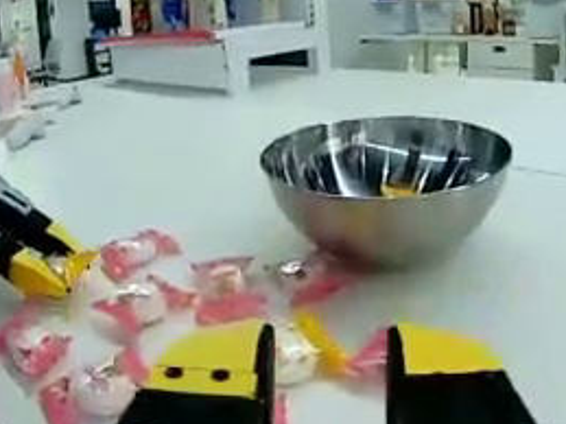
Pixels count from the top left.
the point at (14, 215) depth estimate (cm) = 35.5
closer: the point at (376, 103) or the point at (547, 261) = point at (547, 261)
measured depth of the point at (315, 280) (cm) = 33.0
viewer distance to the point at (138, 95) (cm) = 127.5
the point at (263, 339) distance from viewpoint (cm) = 9.7
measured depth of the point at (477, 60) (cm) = 231.4
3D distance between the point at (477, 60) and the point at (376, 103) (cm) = 176.1
